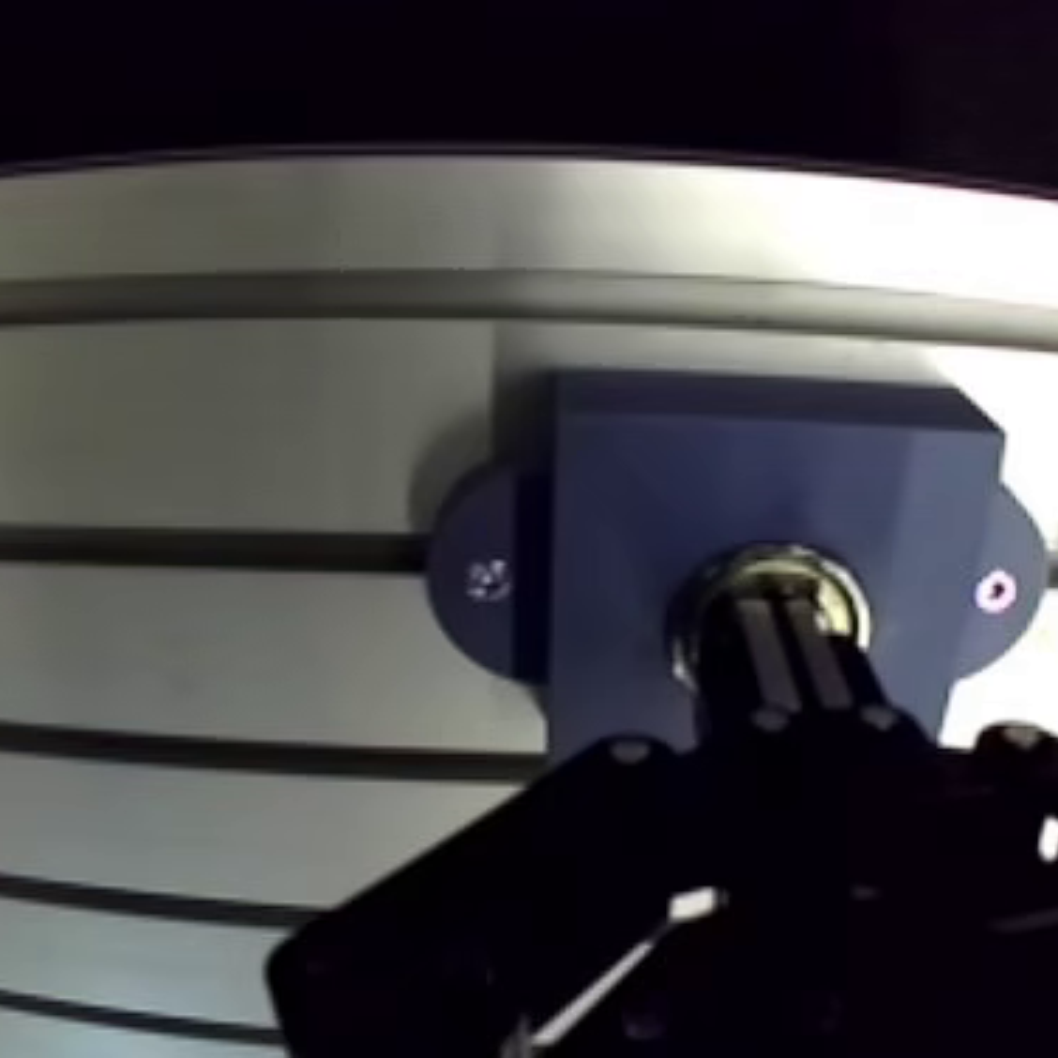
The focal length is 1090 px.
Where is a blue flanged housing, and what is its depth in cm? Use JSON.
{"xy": [606, 493], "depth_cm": 17.1}
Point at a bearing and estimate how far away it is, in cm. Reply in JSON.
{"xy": [780, 572], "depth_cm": 17.4}
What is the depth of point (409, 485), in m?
0.196
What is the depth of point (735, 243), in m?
0.177
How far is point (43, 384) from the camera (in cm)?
18.5
